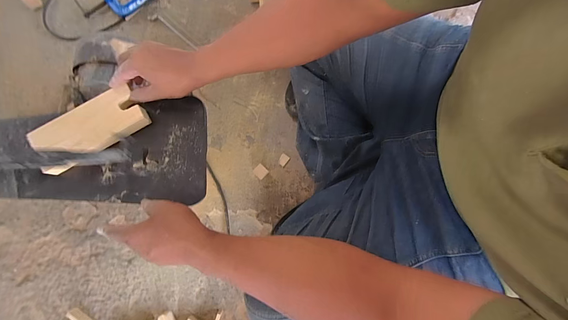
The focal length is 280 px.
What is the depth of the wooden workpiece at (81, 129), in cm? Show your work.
Edge pixels: (41, 169), (146, 112)
True size ≈ 19.4 cm
Size in the image = √((146 − 41)² + (169 − 112)²) = 119 px
Depth = focal length × true size ÷ size in the image = 280 × 19.4 ÷ 119 = 45.6 cm
